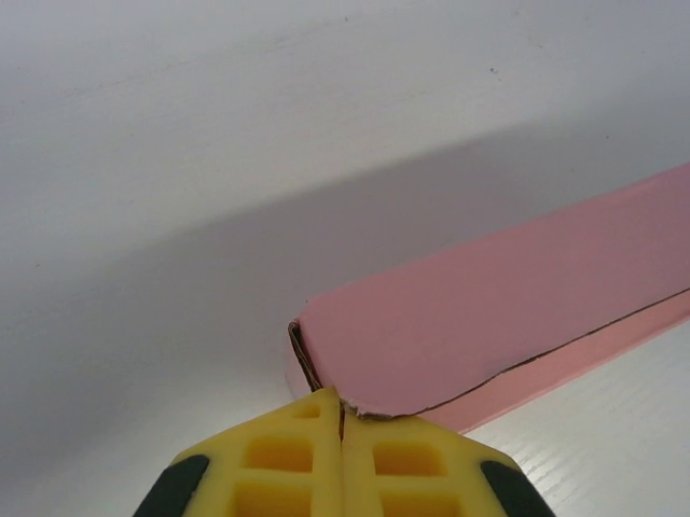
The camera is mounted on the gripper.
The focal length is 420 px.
[INFO] closest to lens, pixel [46, 416] or pixel [247, 152]: Pixel [46, 416].
[INFO] pixel [109, 209]/pixel [421, 57] farther from lens: Pixel [421, 57].
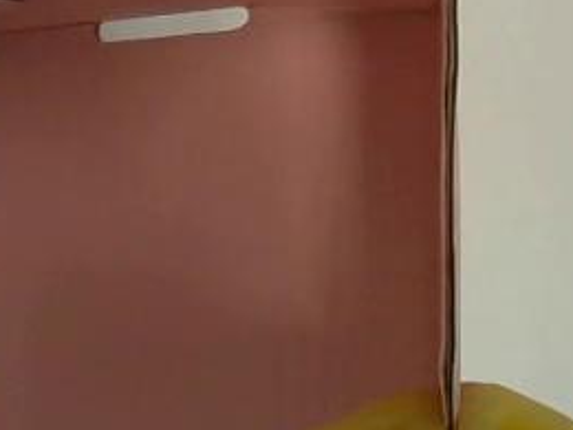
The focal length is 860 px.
[INFO] closest to lens, pixel [463, 210] or pixel [366, 424]: Pixel [366, 424].
